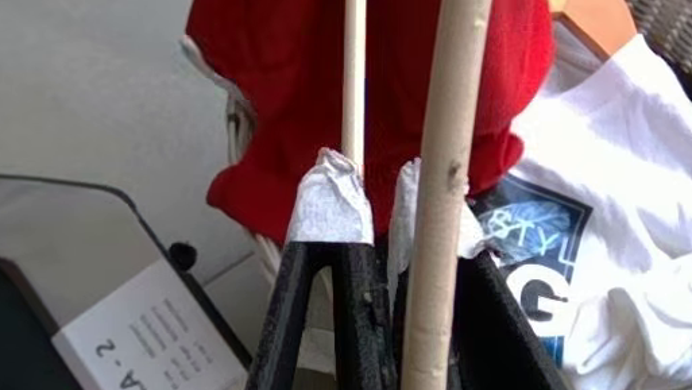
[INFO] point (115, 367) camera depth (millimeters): 594
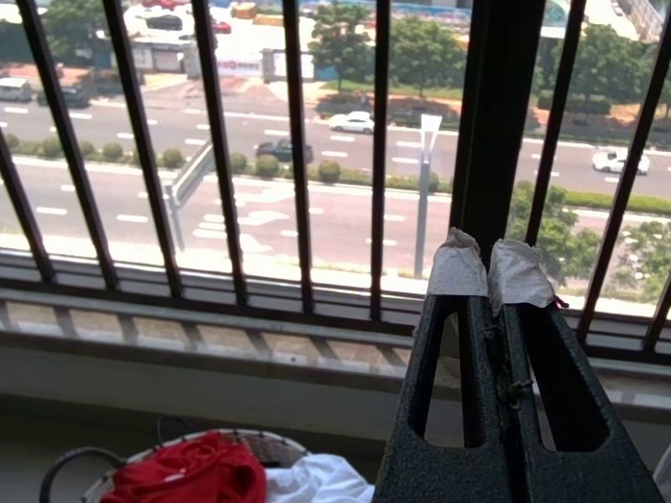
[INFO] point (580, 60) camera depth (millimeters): 833
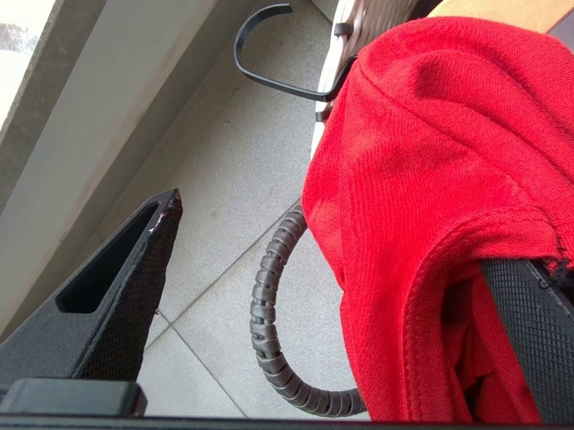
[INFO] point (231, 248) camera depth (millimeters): 662
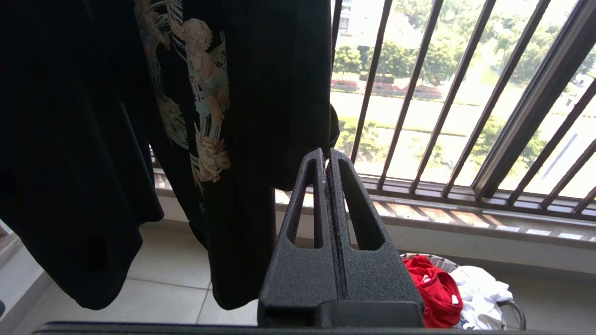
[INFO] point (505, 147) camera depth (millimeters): 1028
